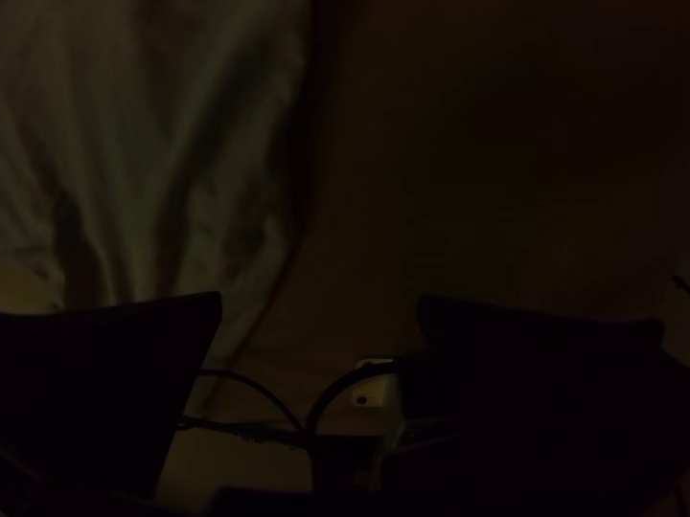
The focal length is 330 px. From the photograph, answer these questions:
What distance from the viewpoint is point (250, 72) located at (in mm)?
130

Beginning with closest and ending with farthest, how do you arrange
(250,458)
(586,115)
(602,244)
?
(586,115) → (602,244) → (250,458)

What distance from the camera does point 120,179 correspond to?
155 mm

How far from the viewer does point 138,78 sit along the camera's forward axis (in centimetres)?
13.1

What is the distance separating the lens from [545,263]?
0.610 feet

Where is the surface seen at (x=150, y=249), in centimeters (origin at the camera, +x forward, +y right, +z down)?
(17.0, -11.3, -0.3)

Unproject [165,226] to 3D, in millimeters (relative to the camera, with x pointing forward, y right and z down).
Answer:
(164, -100, -16)

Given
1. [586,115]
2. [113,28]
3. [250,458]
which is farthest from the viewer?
[250,458]

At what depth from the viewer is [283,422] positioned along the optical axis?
25.6cm

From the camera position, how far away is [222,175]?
0.148 metres

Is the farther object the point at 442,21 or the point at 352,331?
the point at 352,331

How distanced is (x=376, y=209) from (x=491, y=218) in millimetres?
66

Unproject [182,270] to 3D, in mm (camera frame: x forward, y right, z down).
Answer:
(184, -98, 9)

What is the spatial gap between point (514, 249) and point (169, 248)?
0.204m

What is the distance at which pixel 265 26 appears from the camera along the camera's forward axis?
0.122 meters

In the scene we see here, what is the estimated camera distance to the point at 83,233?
0.172 m

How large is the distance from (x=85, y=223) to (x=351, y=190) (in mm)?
176

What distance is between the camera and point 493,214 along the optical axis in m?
0.170

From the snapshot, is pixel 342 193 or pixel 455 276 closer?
pixel 342 193

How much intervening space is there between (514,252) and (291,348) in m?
0.154

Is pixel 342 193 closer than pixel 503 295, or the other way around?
pixel 342 193

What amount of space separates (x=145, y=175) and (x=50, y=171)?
0.091 m

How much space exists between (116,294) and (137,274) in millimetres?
32
